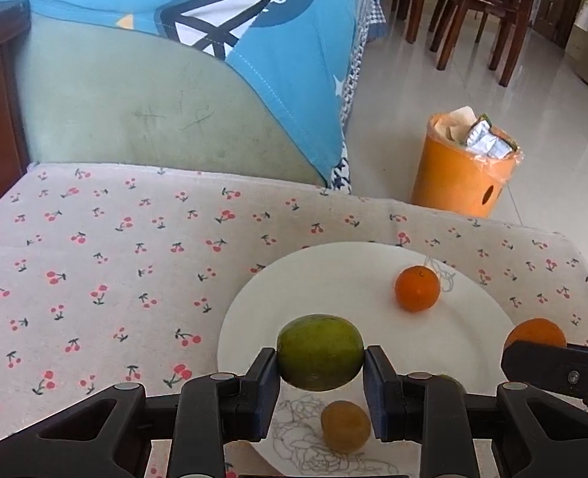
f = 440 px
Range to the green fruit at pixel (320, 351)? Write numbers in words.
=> fourteen centimetres
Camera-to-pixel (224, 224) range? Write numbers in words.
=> thirty-seven centimetres
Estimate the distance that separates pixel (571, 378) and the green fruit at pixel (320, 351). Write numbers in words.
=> ten centimetres
